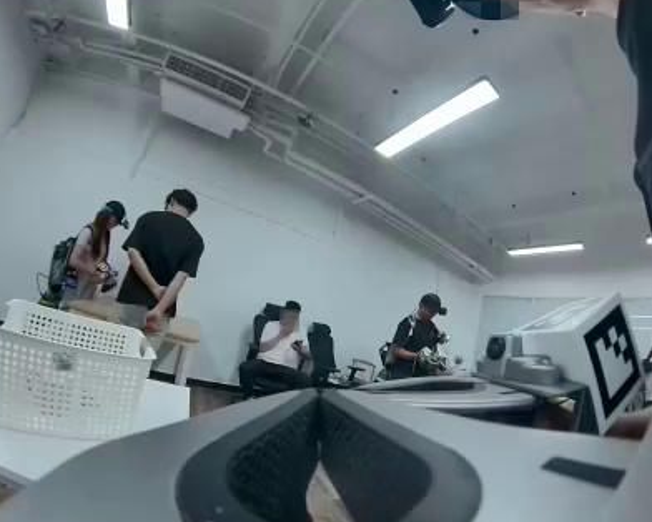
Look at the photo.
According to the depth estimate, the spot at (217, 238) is 9 ft from the camera.
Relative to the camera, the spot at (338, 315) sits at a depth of 11 ft.
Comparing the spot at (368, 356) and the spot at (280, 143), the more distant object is the spot at (368, 356).
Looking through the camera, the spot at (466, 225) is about 15 ft away.
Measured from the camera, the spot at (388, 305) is 13 ft away.
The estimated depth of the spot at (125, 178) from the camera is 7 ft.
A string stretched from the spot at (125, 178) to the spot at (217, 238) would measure 4 ft.
